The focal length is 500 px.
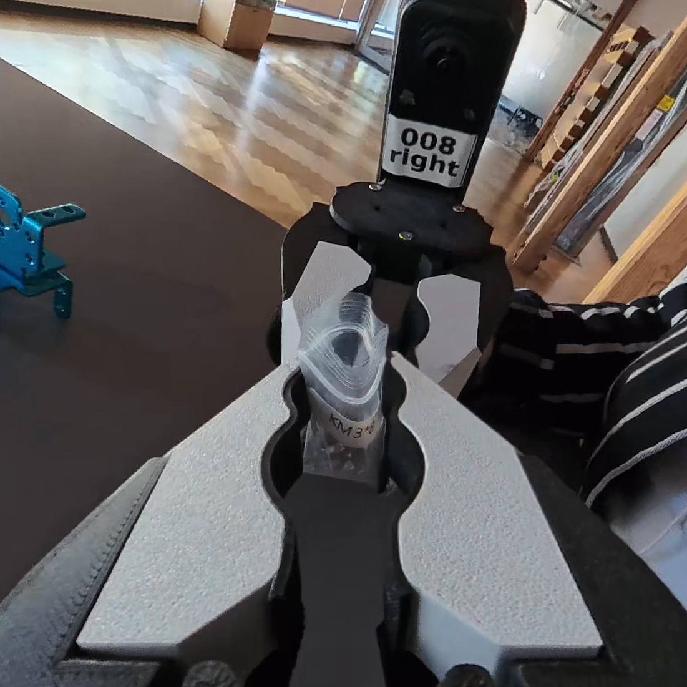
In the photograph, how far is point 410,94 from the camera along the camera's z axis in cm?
21.7

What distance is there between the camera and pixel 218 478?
0.289 ft

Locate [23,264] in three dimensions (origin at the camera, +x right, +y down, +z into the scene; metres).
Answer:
(-0.134, -0.029, 0.218)

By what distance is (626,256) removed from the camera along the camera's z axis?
2165 millimetres

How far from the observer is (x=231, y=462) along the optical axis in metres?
0.09

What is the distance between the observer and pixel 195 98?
4.13 m

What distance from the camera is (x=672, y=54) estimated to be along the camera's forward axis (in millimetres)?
3621

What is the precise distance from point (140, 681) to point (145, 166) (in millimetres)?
423

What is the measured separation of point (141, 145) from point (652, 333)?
423 millimetres

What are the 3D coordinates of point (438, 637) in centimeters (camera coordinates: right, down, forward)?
(1.3, 4.1, 6.4)

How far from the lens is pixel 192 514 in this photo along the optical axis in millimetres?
80

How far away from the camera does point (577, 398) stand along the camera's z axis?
35.9cm

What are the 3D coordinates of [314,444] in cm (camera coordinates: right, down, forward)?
(-0.8, 2.8, 13.0)

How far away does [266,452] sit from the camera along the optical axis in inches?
3.72
